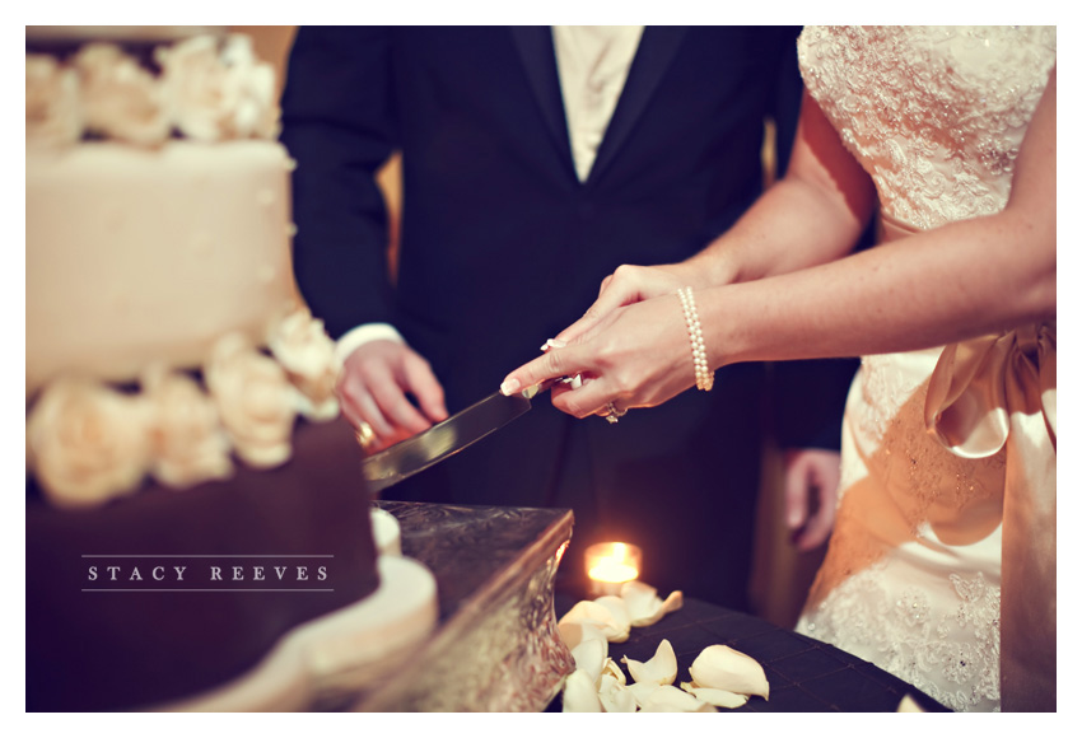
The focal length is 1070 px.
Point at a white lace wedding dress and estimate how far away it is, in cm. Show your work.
Position in the image: (940, 393)
Endpoints: (934, 27), (945, 704)
Apparent size = √((945 − 934)² + (704 − 27)²) = 677 px
Real size ≈ 52.5 cm
Depth = focal length × real size / apparent size = 1070 × 52.5 / 677 = 83.0 cm
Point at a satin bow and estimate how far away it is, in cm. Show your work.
Position in the image: (1020, 421)
Endpoints: (993, 337), (1039, 708)
Apparent size = √((1039 − 993)² + (708 − 337)²) = 374 px
Real size ≈ 27.0 cm
Depth = focal length × real size / apparent size = 1070 × 27.0 / 374 = 77.2 cm
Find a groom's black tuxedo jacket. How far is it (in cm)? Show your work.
Position in the image: (542, 256)
Endpoints: (410, 27), (741, 602)
Apparent size = √((741 − 410)² + (602 − 27)²) = 663 px
Real size ≈ 63.5 cm
Depth = focal length × real size / apparent size = 1070 × 63.5 / 663 = 102.5 cm
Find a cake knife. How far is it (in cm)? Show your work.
Position in the image: (447, 438)
Endpoints: (365, 479), (559, 379)
Apparent size = √((559 − 365)² + (479 − 379)²) = 218 px
Real size ≈ 16.2 cm
Depth = focal length × real size / apparent size = 1070 × 16.2 / 218 = 79.5 cm
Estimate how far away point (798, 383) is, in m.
1.091
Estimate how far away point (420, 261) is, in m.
1.056
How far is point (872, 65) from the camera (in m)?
0.822
